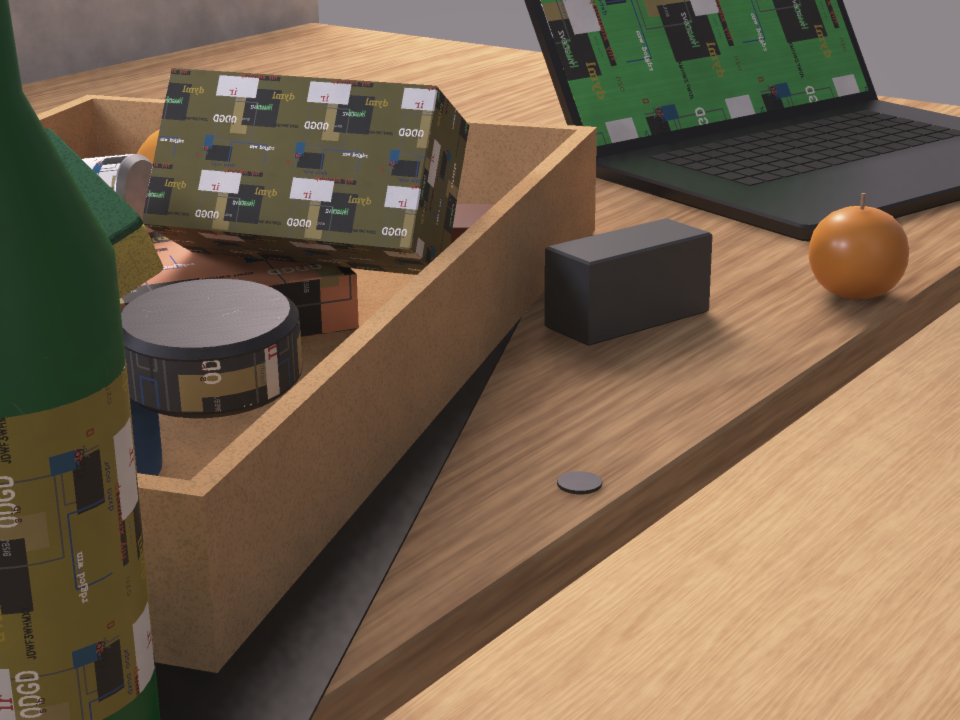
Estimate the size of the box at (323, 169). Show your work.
Physical size ~ 17.6 cm
Edges: (155, 152), (459, 183)
Size in the image = sqrt((459 - 155)**2 + (183 - 152)**2) = 306 px
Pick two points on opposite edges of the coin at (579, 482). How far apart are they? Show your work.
Physical size ~ 2.1 cm
Edges: (557, 482), (601, 482)
Size in the image = 601 - 557 = 44 px
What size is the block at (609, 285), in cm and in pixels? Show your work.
Physical size ~ 10.5 cm
Edges: (545, 301), (710, 262)
Size in the image = sqrt((710 - 545)**2 + (301 - 262)**2) = 170 px
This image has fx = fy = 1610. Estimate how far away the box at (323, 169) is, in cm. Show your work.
Distance from the camera = focal length * physical size / size in the image = 1610 * 17.6 / 306 = 92.6 cm
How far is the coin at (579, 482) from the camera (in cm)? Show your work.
Distance from the camera = focal length * physical size / size in the image = 1610 * 2.1 / 44 = 76.8 cm
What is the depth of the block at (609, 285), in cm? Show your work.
Distance from the camera = focal length * physical size / size in the image = 1610 * 10.5 / 170 = 99.4 cm
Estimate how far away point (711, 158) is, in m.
1.294
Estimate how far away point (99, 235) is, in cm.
48.8
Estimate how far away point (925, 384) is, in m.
3.292
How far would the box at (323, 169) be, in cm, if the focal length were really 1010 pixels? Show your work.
Distance from the camera = focal length * physical size / size in the image = 1010 * 17.6 / 306 = 58.1 cm
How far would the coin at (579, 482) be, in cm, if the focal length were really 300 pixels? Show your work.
Distance from the camera = focal length * physical size / size in the image = 300 * 2.1 / 44 = 14.3 cm
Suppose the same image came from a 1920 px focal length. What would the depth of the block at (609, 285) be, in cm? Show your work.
Distance from the camera = focal length * physical size / size in the image = 1920 * 10.5 / 170 = 118.6 cm
